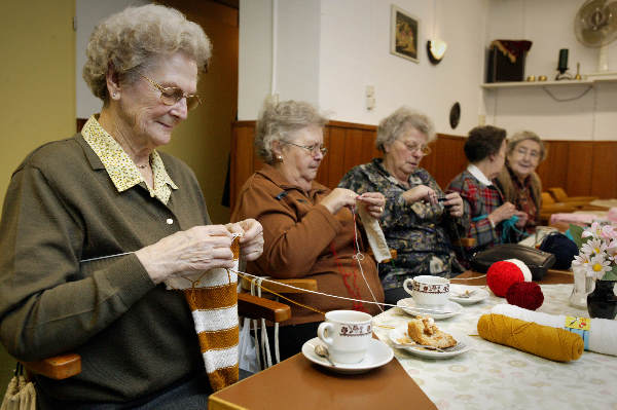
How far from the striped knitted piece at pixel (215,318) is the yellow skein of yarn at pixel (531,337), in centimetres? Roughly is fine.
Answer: 66 cm
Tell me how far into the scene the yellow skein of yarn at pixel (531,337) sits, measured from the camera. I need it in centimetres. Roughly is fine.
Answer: 136 cm
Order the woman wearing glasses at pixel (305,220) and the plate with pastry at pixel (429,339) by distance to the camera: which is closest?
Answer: The plate with pastry
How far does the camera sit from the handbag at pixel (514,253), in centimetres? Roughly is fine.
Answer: 201 cm
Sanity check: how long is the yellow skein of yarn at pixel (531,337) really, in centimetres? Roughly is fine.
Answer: 21 cm
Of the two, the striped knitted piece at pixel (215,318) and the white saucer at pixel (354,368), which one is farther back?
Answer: The striped knitted piece
